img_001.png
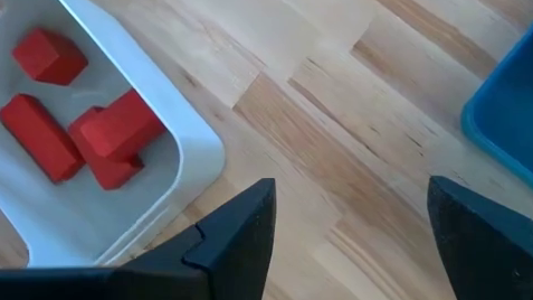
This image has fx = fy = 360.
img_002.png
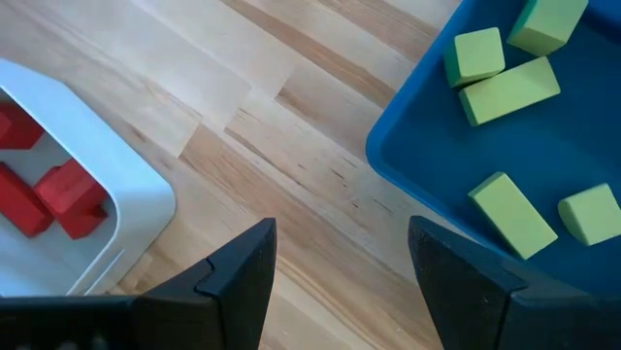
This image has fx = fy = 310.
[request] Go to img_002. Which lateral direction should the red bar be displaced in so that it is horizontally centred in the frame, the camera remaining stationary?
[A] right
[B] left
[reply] A
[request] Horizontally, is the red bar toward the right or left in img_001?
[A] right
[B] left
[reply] B
